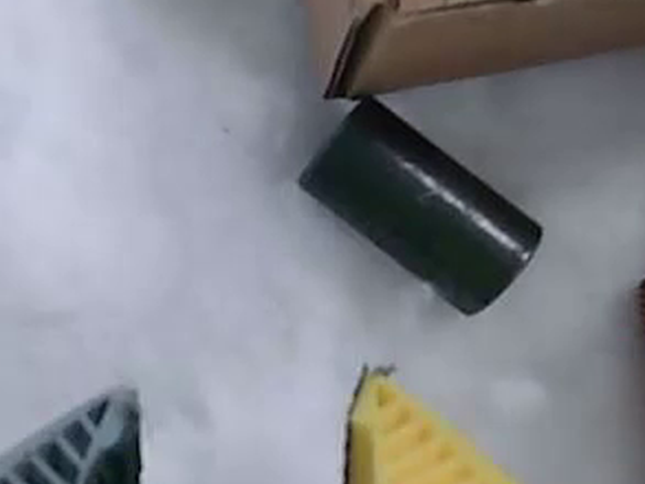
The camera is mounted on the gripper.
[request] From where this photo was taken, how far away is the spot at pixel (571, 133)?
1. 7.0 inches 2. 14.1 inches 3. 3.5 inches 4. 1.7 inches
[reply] 1. 7.0 inches
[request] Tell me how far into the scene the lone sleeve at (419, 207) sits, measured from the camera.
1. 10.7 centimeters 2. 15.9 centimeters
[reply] 2. 15.9 centimeters
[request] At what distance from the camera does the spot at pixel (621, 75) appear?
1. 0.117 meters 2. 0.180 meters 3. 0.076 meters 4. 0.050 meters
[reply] 2. 0.180 meters
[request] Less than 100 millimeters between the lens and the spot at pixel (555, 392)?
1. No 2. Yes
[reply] 1. No
